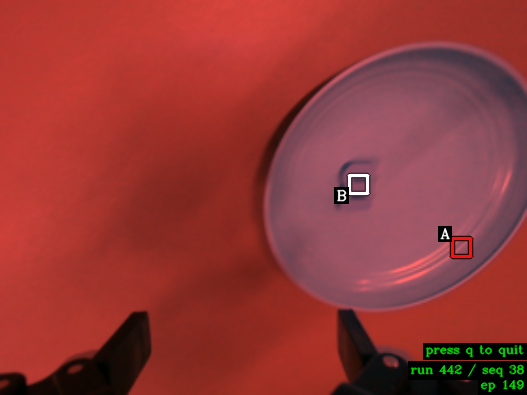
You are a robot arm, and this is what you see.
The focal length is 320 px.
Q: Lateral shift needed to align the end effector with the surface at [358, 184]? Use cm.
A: right: 7.8cm
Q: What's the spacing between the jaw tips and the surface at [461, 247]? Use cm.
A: 19.6cm
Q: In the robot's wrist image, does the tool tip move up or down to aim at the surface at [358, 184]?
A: up
